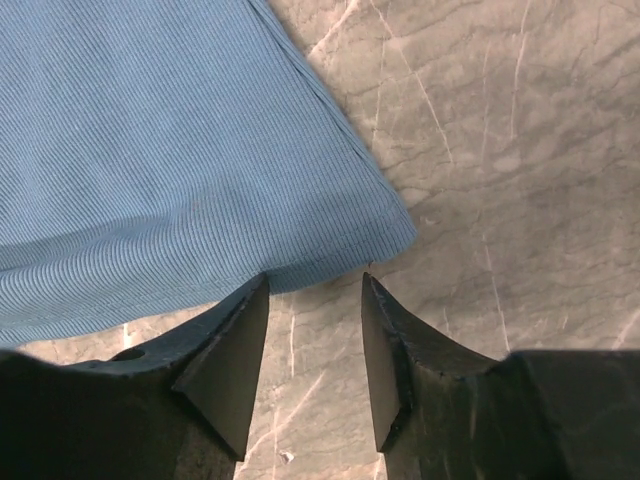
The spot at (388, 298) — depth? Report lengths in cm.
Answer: 12.0 cm
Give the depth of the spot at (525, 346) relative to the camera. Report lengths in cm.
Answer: 17.2 cm
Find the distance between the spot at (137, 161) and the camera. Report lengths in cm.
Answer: 15.3 cm
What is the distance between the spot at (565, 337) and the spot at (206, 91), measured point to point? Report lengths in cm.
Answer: 17.9 cm
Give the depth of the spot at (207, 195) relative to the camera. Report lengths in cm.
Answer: 15.2 cm
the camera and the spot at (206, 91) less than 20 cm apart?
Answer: yes
